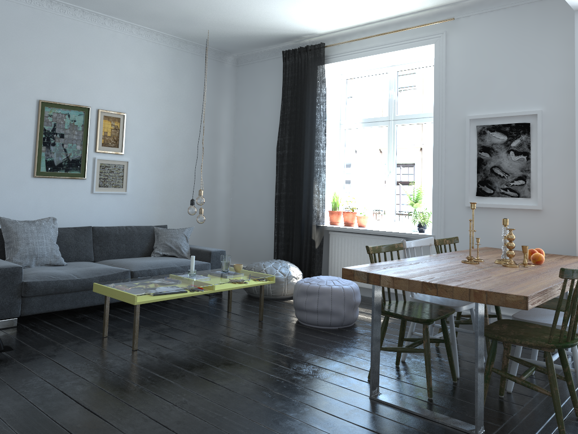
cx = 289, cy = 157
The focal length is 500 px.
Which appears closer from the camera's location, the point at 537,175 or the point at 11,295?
the point at 11,295

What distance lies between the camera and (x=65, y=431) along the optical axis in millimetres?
2304

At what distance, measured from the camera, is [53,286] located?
4.14 meters

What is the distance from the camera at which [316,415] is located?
2573 mm

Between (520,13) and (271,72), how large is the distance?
325cm

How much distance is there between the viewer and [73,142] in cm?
549

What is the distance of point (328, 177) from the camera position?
6.37m

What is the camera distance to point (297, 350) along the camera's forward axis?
3.62m

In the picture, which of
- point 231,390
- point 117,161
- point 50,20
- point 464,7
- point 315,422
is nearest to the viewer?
point 315,422

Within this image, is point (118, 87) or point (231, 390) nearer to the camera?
point (231, 390)

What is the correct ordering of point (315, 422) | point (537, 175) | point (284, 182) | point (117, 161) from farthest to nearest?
point (284, 182) > point (117, 161) > point (537, 175) > point (315, 422)

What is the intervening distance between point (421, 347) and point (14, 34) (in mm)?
4842

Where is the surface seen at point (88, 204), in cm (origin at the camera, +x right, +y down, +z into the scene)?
(-226, 53, 561)

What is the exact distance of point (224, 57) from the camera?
7.13m

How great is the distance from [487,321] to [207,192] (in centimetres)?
420

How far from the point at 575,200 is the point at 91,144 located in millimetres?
4926

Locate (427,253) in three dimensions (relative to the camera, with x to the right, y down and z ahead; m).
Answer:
(1.45, 1.01, 5.23)

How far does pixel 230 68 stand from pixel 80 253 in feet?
11.1

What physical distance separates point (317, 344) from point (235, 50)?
173 inches

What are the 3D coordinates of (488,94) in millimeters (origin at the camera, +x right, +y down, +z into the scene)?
(1934, -616, 4817)

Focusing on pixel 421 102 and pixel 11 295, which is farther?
pixel 421 102

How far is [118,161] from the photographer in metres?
5.88

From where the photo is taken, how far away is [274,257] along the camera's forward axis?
636 cm
